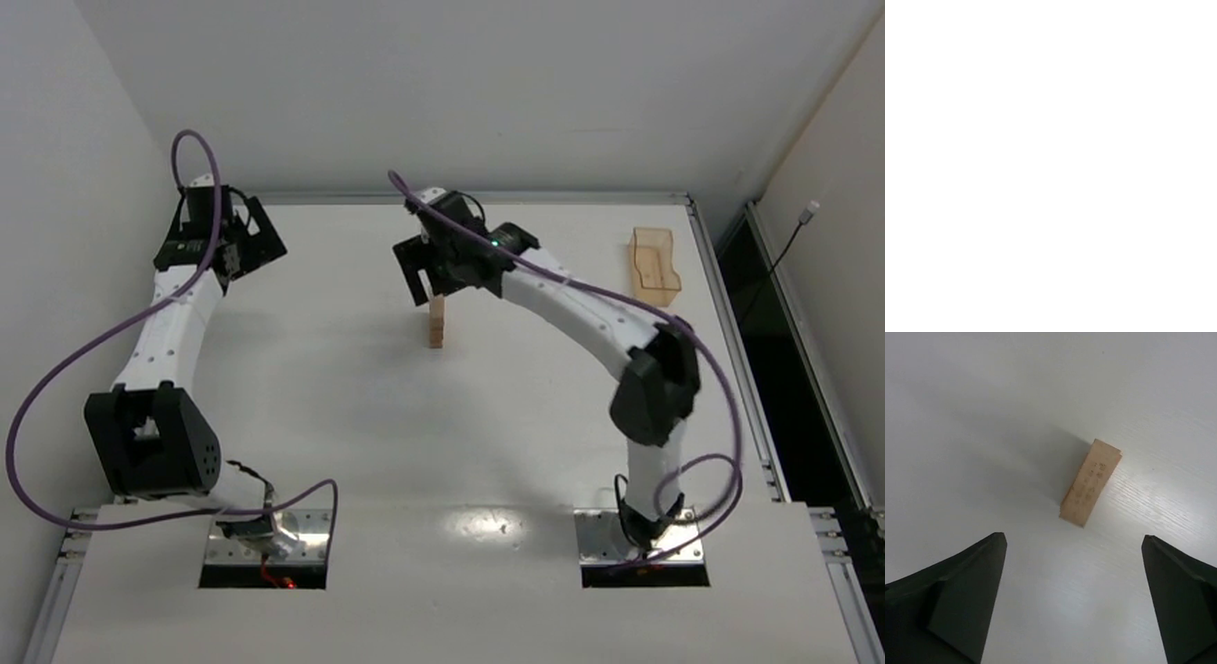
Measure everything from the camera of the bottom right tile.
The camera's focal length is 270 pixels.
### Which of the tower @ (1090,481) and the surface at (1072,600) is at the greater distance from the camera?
The surface at (1072,600).

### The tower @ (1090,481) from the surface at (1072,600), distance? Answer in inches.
6.8 inches.

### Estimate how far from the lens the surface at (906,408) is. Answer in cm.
35.0 centimetres.

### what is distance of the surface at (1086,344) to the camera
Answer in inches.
12.6 inches.

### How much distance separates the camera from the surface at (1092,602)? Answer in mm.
351 millimetres.

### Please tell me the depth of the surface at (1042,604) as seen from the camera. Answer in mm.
358 millimetres.

